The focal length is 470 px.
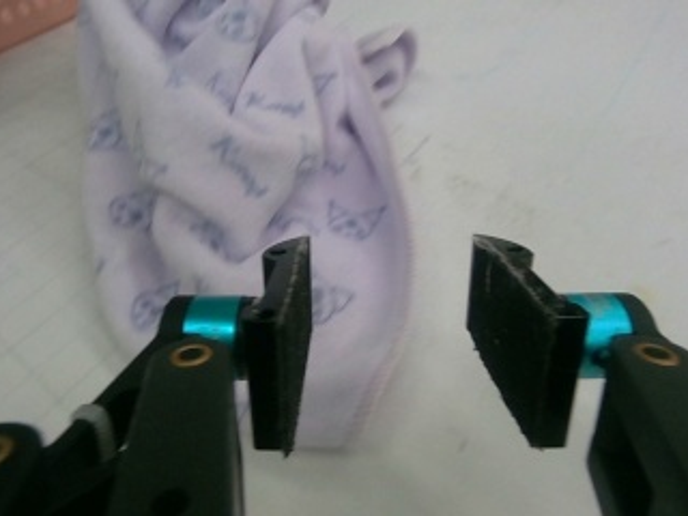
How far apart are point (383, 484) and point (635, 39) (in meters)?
0.330

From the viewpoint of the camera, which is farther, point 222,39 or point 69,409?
point 222,39

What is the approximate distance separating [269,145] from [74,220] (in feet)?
0.417

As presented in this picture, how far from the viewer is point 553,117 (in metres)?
0.266

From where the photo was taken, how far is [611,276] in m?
0.194

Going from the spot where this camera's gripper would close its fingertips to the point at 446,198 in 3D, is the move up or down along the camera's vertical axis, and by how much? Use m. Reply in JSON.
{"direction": "up", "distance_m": 0.036}

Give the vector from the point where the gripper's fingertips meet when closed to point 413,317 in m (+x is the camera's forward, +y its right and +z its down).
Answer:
(0.077, 0.020, 0.018)

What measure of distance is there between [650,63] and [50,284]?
366mm

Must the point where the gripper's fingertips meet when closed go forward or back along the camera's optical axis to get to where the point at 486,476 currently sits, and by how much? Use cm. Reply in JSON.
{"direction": "forward", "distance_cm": 3.7}

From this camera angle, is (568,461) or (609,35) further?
(609,35)

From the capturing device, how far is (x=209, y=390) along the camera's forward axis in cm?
6.1

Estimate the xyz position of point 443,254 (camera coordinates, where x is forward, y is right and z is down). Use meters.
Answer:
(0.209, 0.045, -0.001)

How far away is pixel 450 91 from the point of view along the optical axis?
292 millimetres

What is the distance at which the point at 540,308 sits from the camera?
7.5cm

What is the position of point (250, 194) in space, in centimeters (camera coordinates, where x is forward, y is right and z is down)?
(19.6, -3.9, -2.7)

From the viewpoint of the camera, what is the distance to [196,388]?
0.061 m

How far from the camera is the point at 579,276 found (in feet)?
0.641

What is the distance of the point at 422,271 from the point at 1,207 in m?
0.234

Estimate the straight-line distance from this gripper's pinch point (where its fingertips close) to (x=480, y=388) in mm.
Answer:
80

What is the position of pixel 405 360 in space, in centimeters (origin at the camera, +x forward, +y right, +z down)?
(17.8, 2.3, 3.9)

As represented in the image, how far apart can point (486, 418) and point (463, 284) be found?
5.7 cm

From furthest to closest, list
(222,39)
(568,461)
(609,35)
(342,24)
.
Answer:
1. (342,24)
2. (609,35)
3. (222,39)
4. (568,461)

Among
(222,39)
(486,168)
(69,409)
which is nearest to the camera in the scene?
(69,409)

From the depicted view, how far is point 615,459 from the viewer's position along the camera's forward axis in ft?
0.223

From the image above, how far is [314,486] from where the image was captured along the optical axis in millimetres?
152

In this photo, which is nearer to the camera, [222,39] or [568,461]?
[568,461]

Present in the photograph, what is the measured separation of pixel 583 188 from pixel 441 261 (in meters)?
0.085
